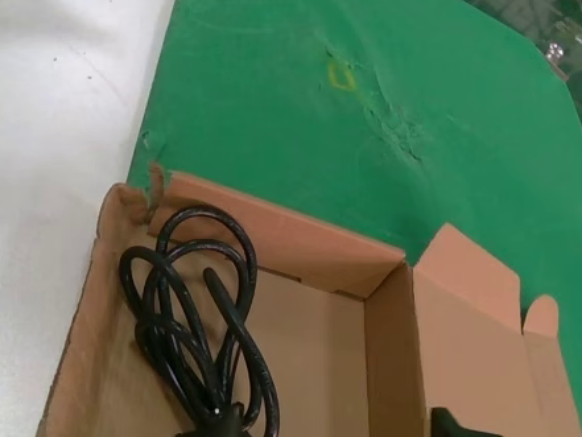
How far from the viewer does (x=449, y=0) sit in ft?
2.454

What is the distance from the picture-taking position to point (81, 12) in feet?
1.371

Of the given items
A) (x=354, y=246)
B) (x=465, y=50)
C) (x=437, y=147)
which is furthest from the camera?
(x=465, y=50)

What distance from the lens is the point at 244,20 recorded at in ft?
1.659

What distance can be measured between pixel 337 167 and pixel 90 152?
204 mm

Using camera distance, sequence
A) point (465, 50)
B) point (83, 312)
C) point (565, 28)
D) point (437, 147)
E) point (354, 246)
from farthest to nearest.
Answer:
point (565, 28), point (465, 50), point (437, 147), point (354, 246), point (83, 312)

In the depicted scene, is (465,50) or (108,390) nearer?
(108,390)

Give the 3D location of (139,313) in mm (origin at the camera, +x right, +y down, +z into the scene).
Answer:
(-88, 55, 299)

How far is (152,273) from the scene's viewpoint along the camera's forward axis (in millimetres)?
301

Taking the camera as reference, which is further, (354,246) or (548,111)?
(548,111)

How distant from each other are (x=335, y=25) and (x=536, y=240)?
0.319 metres

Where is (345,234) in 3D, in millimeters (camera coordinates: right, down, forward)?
(36, 11, 347)

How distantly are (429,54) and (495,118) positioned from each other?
11.4 centimetres

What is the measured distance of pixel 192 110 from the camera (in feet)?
1.363

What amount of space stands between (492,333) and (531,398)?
2.53 inches

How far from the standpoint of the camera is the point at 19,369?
0.269 meters

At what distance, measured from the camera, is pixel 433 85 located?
0.606m

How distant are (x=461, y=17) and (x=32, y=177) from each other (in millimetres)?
632

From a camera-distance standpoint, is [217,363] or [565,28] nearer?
[217,363]

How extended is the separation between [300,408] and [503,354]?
192 millimetres

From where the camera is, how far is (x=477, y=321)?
15.98 inches

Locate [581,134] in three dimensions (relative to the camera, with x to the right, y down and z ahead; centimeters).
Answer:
(41.7, -12.1, 73.5)

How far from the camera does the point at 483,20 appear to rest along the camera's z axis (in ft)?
2.519
